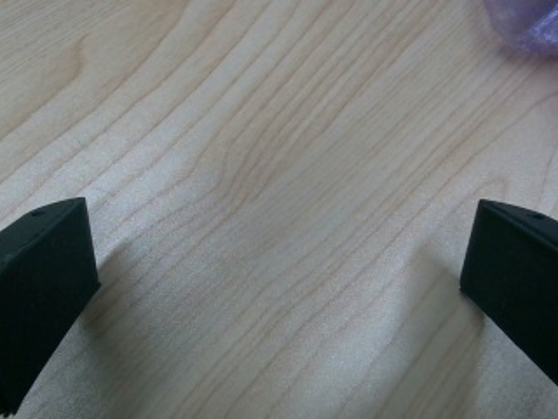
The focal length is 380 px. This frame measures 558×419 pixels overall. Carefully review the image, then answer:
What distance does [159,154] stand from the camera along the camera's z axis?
0.11 metres

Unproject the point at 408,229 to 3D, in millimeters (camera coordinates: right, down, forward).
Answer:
(36, 6, 108)

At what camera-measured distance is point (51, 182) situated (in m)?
0.10

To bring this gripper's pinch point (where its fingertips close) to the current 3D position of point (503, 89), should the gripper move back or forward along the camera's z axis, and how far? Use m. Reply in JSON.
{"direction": "forward", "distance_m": 0.020}

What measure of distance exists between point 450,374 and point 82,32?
15.5 cm

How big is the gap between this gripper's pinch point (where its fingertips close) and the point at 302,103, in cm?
3.8

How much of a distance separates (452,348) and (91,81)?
0.13 metres

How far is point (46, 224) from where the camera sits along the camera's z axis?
7.0 centimetres

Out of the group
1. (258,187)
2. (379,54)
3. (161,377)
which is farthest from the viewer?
(379,54)

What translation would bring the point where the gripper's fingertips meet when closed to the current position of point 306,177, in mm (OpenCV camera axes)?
(7, -11, 0)

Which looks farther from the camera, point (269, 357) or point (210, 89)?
point (210, 89)

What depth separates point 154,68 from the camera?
0.12 m

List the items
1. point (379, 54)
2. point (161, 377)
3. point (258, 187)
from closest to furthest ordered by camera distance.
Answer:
point (161, 377), point (258, 187), point (379, 54)

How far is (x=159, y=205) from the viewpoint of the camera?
0.10 meters

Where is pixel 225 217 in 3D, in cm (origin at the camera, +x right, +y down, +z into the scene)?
(-1.5, 0.2, 10.5)

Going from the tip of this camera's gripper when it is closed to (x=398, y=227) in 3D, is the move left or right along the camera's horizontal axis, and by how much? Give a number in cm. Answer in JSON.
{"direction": "right", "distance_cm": 3.3}

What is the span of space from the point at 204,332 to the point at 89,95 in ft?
0.28

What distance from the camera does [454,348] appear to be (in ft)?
0.32

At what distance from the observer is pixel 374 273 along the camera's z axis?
10.2 cm

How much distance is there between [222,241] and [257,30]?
8.0 centimetres

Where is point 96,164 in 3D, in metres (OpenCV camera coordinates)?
(-0.054, -0.013, 0.108)

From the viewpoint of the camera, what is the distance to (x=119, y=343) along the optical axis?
90 millimetres

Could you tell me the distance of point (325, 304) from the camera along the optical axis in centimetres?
9.8

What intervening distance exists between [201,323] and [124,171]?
1.96 inches

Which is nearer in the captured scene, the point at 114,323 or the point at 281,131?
the point at 114,323

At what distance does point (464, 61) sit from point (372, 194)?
0.06 metres

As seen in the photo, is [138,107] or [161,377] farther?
[138,107]
